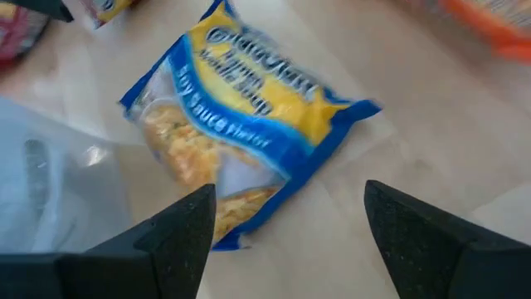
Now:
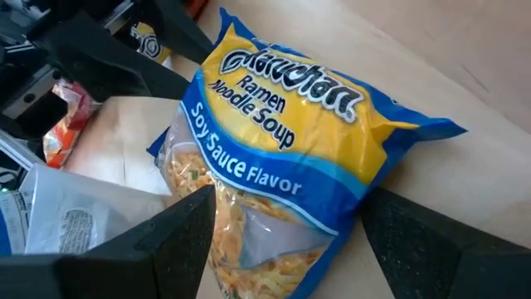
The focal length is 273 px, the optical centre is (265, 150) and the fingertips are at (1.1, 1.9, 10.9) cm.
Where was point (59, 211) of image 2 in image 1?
[19, 151]
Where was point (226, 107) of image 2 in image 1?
[211, 74]
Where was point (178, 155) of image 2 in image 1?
[159, 108]
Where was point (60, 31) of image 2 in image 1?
out of view
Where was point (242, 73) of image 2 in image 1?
[226, 48]
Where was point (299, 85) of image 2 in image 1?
[274, 70]
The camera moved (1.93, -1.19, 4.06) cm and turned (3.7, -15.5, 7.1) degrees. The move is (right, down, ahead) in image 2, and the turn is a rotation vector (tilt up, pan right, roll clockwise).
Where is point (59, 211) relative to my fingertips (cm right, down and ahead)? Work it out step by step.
In image 1: (19, 151)
Lens distortion: small
With the camera's turn undone = (19, 151) rotated by (-3.7, 15.5, -7.1) degrees = (130, 188)
Parallax in x = 130 − 59 = 71 px
Pixels from centre = 130 − 265 = -135 px
Depth = (focal length × move right − pixels from centre × move ahead) ÷ parallax = (273 × 1.93 − (-135) × 4.06) ÷ 71 = (526.89 − (-548.1)) ÷ 71 = 1074.99 ÷ 71 = 15.1 cm
Right of the camera ≈ -11.6 cm
Down from the camera ≈ 3.4 cm
Offset = (right, down, depth) − fingertips = (-11.6, 3.4, 15.1) − (1.1, 1.9, 10.9) = (-12.7, 1.5, 4.2) cm
Between the fingers? no
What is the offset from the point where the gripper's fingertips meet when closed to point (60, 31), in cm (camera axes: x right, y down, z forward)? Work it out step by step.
In image 1: out of view, so can't triangulate
Depth ≈ 14.6 cm
Right of the camera ≈ -11.1 cm
Down from the camera ≈ -6.5 cm
Offset = (right, down, depth) − fingertips = (-11.1, -6.5, 14.6) − (1.1, 1.9, 10.9) = (-12.2, -8.4, 3.7) cm
Between the fingers? no
